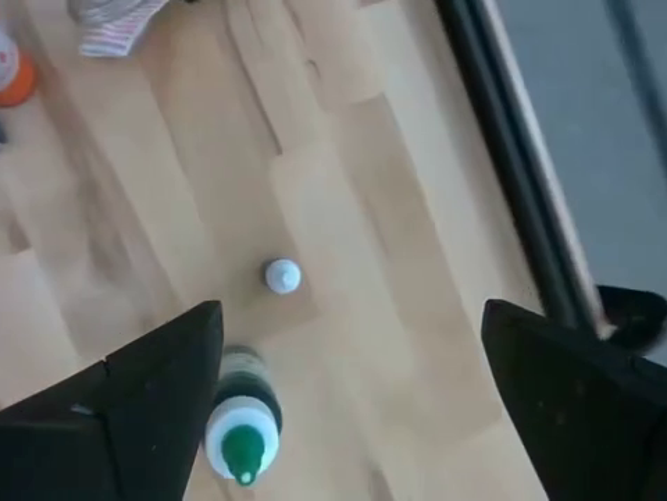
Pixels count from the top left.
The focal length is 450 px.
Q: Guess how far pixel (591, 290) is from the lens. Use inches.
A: 12.0 in
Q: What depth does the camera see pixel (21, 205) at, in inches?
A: 9.2 in
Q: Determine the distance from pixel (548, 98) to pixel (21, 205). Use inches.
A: 42.6 in
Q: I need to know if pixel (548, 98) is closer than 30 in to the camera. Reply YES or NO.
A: NO
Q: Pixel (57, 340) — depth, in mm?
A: 237 mm
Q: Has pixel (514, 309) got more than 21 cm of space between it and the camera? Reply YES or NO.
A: NO
